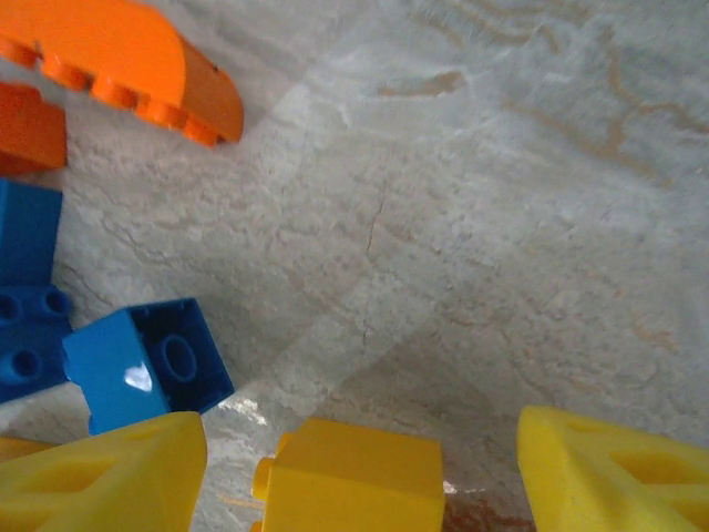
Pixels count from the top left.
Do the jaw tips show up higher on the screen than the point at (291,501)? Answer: Yes.
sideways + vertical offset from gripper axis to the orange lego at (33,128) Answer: Left: 9.6 centimeters, up: 5.5 centimeters.
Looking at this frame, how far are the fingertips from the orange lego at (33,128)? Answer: 12.7 centimeters.
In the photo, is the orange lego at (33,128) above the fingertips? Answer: Yes.
